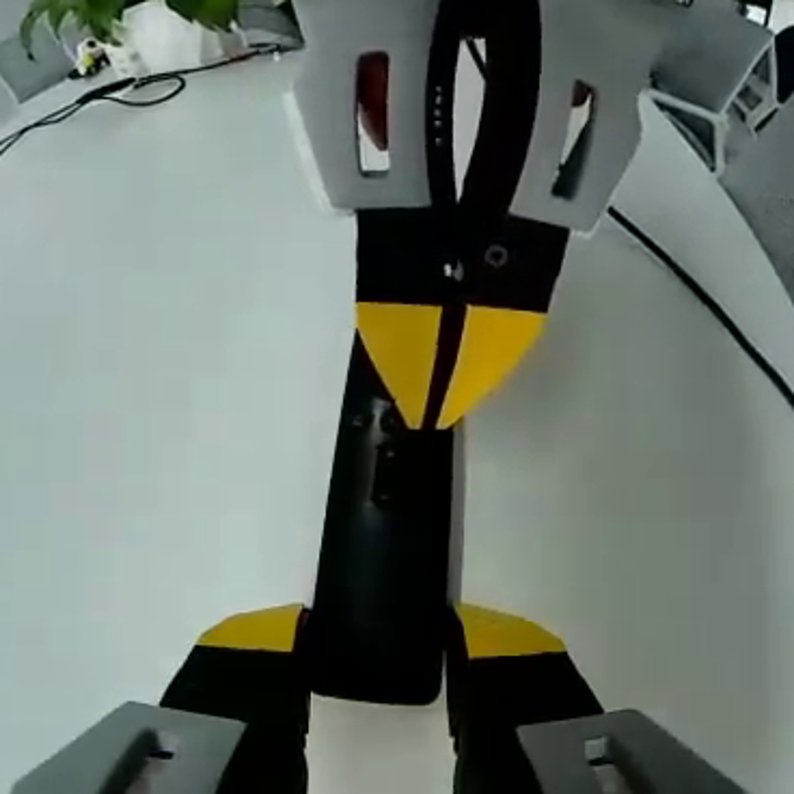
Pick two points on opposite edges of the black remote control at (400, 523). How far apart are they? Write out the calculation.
Physical size ≈ 3.5 cm
Edge pixels: (326, 519), (447, 527)
Apparent size = sqrt((447 - 326)^2 + (527 - 519)^2) = 121 px
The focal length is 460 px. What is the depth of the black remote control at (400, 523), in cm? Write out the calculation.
Distance = focal length * physical size / apparent size = 460 * 3.5 / 121 = 13.3 cm
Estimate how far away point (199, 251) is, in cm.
22.8
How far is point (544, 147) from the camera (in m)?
0.083
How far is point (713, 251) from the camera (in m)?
0.213
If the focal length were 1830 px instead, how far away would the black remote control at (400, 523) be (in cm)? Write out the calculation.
Distance = focal length * physical size / apparent size = 1830 * 3.5 / 121 = 52.9 cm
